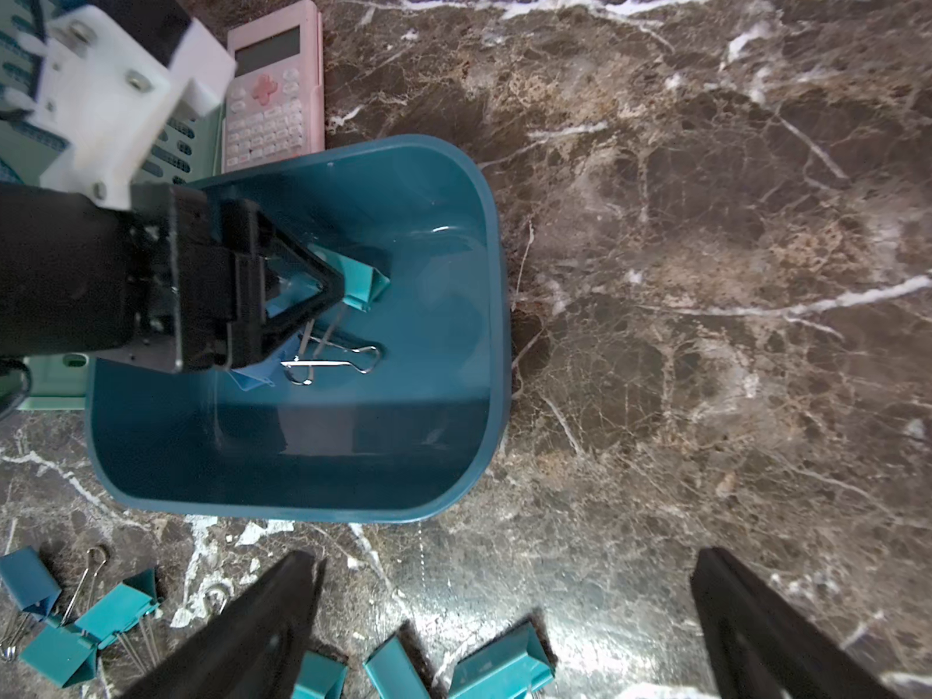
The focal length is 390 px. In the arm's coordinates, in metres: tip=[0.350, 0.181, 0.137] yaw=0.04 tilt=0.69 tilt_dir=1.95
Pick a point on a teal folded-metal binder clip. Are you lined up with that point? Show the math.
Teal folded-metal binder clip: at (366, 282)
Going straight down, the gripper lands at: (563, 492)
Offset right in the picture ≈ -0.113 m
Offset up in the picture ≈ 0.112 m
Picture right, in the arm's axes = (cos(yaw), sin(yaw)) = (cos(0.04), sin(0.04)) = (0.999, 0.040)
Picture up, in the arm's axes = (-sin(yaw), cos(yaw)) = (-0.040, 0.999)
Move = offset right × picture right + offset up × picture up = -0.113 × (0.999, 0.040) + 0.112 × (-0.040, 0.999) = (-0.117, 0.107) m
Goal = tip + move = (0.350, 0.181) + (-0.117, 0.107) = (0.233, 0.288) m
Length of the move = √((-0.117)² + 0.107²) = 0.159 m
Lined up (within 0.02 m)? 0.159 ≥ 0.02, so no
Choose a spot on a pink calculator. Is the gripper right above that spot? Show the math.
Pink calculator: at (274, 91)
Going straight down, the gripper lands at: (563, 492)
Offset right in the picture ≈ -0.198 m
Offset up in the picture ≈ 0.252 m
Picture right, in the arm's axes = (cos(yaw), sin(yaw)) = (cos(0.04), sin(0.04)) = (0.999, 0.040)
Picture up, in the arm's axes = (-sin(yaw), cos(yaw)) = (-0.040, 0.999)
Move = offset right × picture right + offset up × picture up = -0.198 × (0.999, 0.040) + 0.252 × (-0.040, 0.999) = (-0.208, 0.244) m
Goal = tip + move = (0.350, 0.181) + (-0.208, 0.244) = (0.142, 0.425) m
Length of the move = √((-0.208)² + 0.244²) = 0.321 m
Lined up (within 0.02 m)? 0.321 ≥ 0.02, so no
